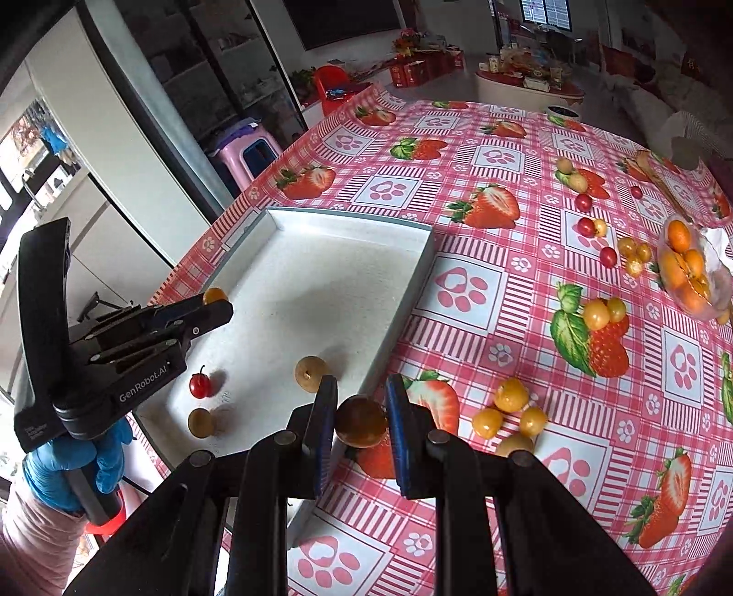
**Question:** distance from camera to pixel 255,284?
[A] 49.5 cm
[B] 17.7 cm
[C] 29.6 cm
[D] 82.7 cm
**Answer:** [C]

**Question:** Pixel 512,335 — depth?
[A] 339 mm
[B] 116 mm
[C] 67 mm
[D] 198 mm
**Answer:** [D]

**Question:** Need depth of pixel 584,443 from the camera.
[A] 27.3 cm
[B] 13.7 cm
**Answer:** [B]

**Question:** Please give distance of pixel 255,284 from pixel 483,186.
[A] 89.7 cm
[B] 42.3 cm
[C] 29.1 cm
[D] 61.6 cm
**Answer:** [C]

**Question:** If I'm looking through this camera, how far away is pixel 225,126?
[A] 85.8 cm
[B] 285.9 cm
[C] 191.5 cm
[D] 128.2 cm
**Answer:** [D]

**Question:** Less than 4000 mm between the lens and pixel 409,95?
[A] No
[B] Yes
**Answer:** [B]

